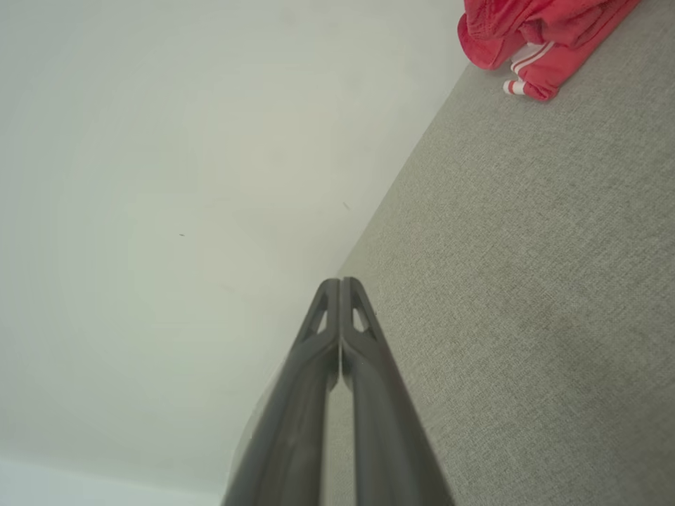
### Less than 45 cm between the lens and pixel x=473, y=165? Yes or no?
yes

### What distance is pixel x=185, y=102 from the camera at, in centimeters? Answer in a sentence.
The range from the camera to pixel x=185, y=102 is 55.8 cm.

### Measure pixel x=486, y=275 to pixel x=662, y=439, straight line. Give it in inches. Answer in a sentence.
The actual distance between pixel x=486, y=275 and pixel x=662, y=439 is close to 4.9 in.

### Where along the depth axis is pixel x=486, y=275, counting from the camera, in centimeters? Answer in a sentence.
The distance from the camera to pixel x=486, y=275 is 22.4 cm.

